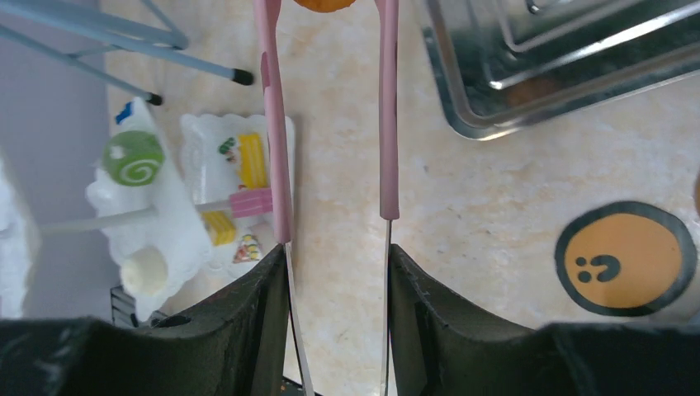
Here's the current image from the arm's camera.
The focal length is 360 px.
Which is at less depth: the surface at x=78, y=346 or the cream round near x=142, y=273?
surface at x=78, y=346
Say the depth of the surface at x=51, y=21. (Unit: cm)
36
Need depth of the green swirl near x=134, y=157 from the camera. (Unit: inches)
14
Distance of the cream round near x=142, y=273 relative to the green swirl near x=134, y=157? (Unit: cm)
13
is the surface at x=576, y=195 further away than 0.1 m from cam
yes
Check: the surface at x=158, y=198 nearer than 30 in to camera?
yes
